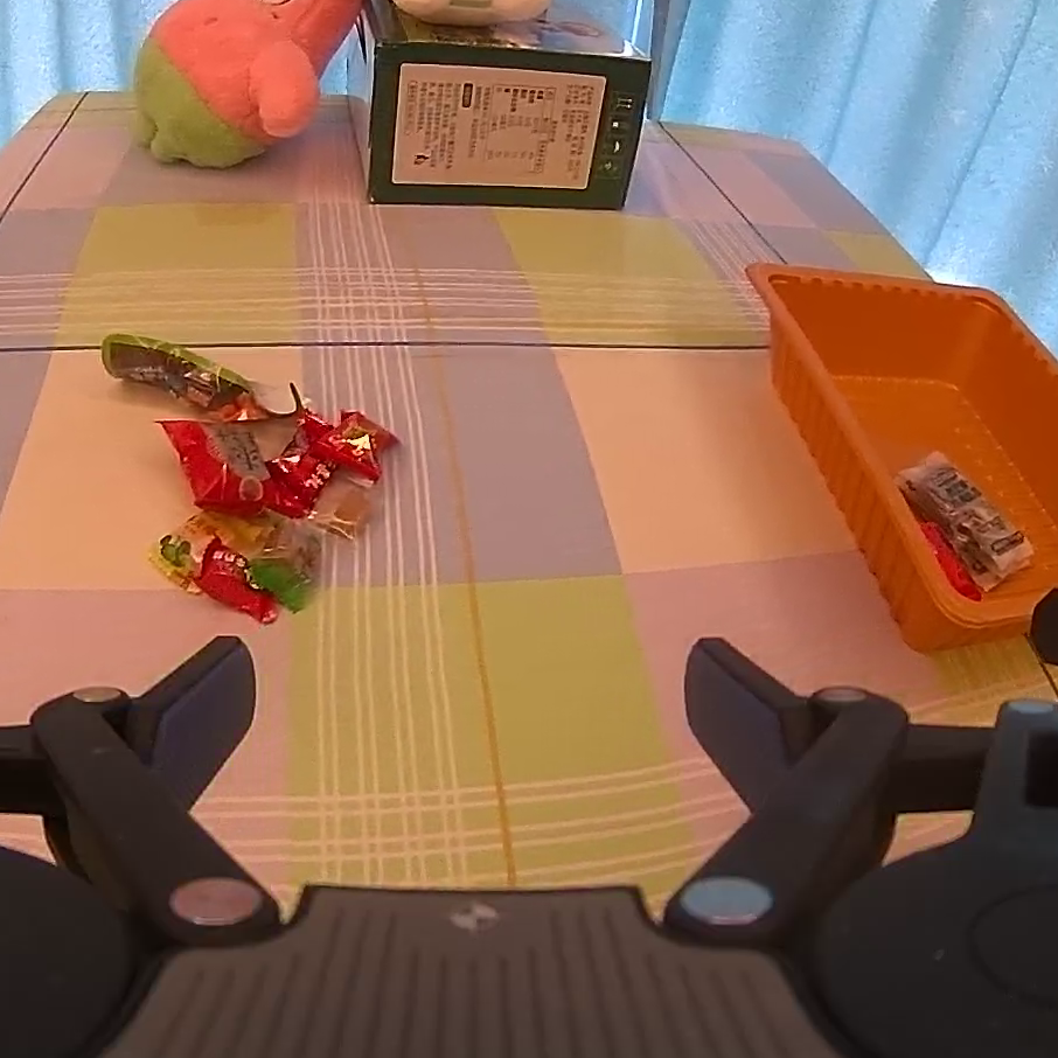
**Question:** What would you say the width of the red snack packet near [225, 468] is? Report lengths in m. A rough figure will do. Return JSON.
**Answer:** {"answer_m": 0.04}

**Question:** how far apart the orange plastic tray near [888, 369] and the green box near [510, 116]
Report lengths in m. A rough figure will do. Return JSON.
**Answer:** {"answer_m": 0.32}

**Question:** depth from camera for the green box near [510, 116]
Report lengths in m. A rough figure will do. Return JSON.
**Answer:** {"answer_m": 0.61}

